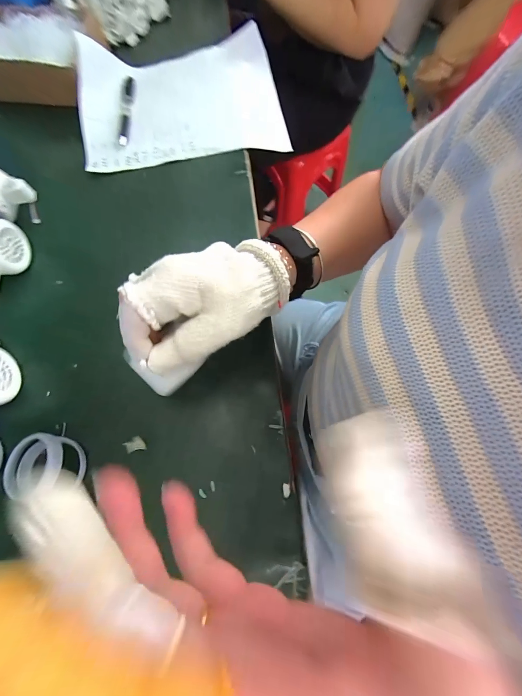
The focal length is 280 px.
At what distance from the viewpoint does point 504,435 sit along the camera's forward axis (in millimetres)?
139

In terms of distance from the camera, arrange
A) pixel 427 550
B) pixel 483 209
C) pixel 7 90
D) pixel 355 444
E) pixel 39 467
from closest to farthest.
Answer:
pixel 427 550, pixel 483 209, pixel 355 444, pixel 39 467, pixel 7 90

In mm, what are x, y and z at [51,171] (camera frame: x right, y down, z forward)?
(-300, -252, 404)

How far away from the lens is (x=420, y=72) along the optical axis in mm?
1487

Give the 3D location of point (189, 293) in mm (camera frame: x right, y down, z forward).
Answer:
(-49, -38, 195)

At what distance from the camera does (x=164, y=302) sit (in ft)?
0.632

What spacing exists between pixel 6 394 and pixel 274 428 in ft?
0.888

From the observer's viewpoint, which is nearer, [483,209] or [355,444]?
[483,209]

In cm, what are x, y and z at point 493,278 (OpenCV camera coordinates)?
(12.0, -3.6, 14.6)

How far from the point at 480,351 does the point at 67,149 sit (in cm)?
55.5

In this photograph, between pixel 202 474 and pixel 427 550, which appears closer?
pixel 427 550

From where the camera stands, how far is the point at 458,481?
14.8cm

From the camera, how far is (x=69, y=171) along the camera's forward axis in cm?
39.3

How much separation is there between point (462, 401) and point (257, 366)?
200 millimetres

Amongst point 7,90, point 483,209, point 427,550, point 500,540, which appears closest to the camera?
point 427,550

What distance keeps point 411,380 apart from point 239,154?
393 millimetres

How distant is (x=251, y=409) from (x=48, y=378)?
226 millimetres

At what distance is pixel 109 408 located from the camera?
29.8 centimetres

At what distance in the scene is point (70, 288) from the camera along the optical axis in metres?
0.352

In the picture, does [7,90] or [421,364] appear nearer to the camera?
[421,364]

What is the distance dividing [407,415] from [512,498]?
0.056 meters

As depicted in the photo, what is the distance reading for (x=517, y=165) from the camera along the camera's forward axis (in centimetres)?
14.2

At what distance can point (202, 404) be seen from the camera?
0.303 m
